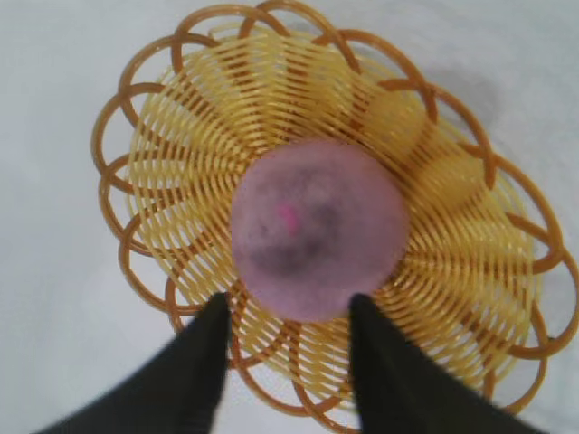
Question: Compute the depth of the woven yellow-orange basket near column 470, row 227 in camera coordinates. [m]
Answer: around 0.156 m

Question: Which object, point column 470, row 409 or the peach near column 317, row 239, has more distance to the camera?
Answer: the peach near column 317, row 239

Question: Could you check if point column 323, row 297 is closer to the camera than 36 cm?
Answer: yes

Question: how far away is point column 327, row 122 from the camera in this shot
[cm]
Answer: around 17.2 cm

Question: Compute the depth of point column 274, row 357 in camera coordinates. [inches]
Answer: around 7.0 in

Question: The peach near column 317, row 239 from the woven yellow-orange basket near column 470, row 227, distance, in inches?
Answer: around 2.0 in

